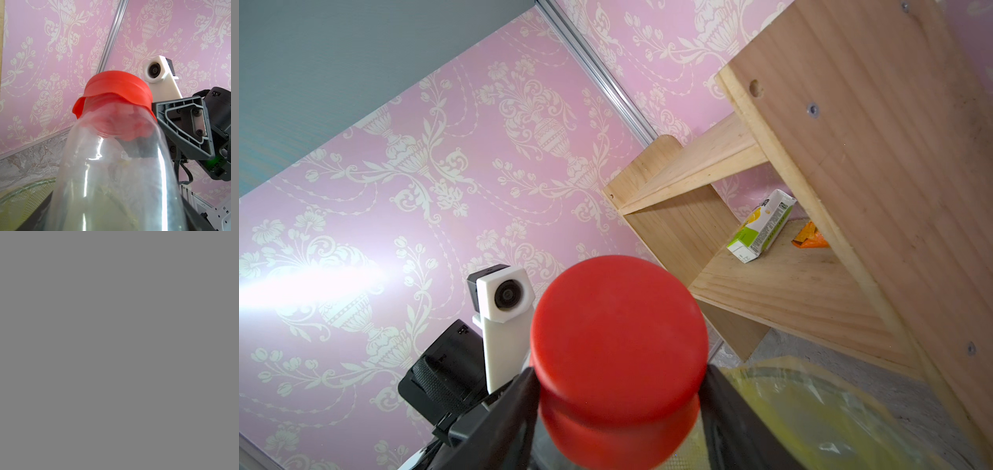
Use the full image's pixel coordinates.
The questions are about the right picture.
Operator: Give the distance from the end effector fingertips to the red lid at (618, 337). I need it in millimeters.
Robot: 23
